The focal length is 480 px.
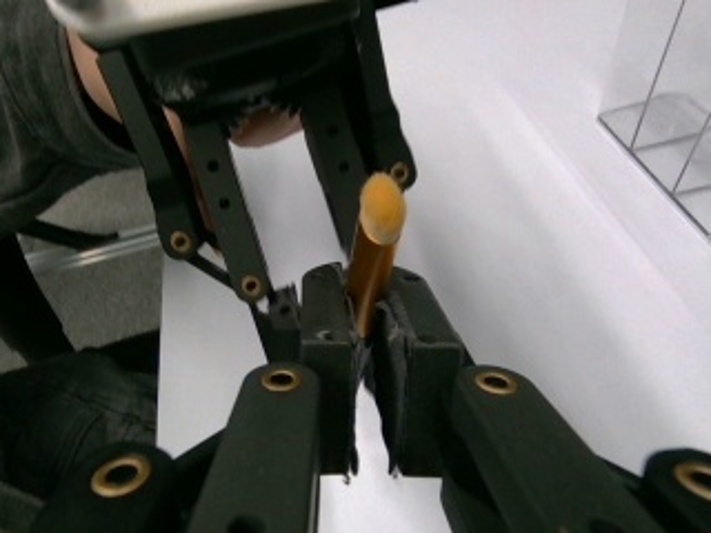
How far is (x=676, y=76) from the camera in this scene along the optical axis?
25.4 cm

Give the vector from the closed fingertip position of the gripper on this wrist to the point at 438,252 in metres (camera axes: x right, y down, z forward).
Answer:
(0.049, -0.015, 0.170)

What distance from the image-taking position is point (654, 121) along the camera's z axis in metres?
0.279

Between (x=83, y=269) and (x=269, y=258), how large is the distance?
1.012 m

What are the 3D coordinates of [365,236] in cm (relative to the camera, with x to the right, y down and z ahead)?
(0.1, -0.5, 8.4)

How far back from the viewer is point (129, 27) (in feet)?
0.327

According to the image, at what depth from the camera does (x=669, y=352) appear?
22.7 cm

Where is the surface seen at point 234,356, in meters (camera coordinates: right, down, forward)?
(-0.066, 0.049, 0.257)

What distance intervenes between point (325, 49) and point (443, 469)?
0.334ft

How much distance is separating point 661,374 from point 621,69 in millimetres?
179

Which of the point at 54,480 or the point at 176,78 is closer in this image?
the point at 176,78

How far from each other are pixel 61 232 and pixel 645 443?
3.977ft

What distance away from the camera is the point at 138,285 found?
1.050 m

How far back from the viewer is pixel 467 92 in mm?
374

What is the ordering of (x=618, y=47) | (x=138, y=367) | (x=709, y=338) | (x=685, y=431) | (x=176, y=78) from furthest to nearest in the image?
(x=138, y=367) → (x=618, y=47) → (x=709, y=338) → (x=685, y=431) → (x=176, y=78)

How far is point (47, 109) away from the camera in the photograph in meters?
0.209

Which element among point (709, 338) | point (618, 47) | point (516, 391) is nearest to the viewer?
point (516, 391)

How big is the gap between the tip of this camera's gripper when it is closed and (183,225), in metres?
0.052

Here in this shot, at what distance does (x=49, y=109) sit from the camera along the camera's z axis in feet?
0.684

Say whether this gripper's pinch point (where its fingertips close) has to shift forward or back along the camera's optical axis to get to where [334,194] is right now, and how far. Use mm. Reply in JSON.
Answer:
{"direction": "forward", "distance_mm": 26}

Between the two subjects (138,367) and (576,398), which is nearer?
(576,398)

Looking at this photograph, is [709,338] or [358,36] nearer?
[358,36]

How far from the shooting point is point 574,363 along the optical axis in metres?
0.230

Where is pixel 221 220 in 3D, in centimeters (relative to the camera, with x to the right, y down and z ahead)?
(-3.8, -1.3, 13.4)

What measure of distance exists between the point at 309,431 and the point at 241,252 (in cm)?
8.2

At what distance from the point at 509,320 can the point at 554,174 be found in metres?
0.112

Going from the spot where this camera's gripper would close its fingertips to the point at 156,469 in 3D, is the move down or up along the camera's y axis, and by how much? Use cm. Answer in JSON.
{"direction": "down", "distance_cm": 1.8}
